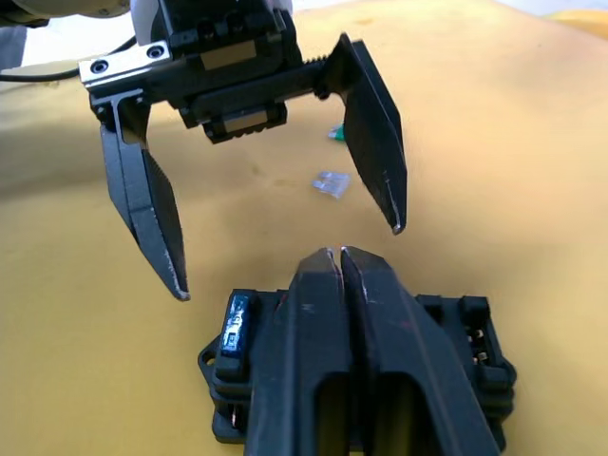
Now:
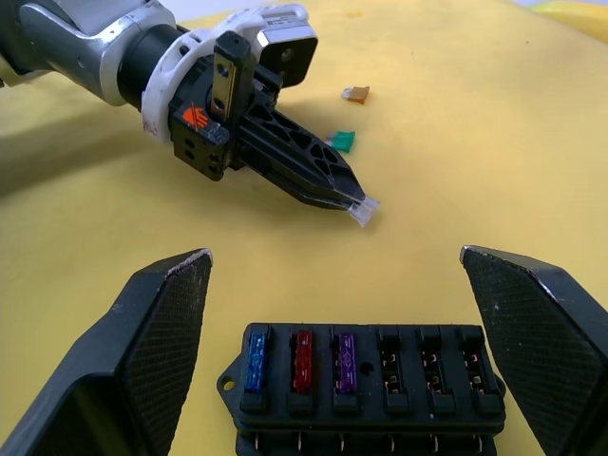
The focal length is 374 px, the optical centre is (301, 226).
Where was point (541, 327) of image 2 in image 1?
on the gripper
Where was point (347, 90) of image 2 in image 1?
hidden
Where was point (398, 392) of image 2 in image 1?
moved
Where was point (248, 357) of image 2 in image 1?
moved
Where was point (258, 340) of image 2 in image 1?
moved
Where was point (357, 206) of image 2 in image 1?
moved
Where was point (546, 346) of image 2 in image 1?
on the gripper
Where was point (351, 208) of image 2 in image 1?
moved
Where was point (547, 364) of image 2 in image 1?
on the gripper
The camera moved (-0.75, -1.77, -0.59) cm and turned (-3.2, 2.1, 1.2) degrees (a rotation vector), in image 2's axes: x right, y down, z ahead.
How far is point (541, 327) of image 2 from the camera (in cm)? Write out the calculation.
In image 1: it moves with the camera, so can't triangulate
Depth by eye ≈ 7.0 cm
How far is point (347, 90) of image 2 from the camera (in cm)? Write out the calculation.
In image 1: hidden, so can't triangulate
Depth by eye ≈ 27.9 cm
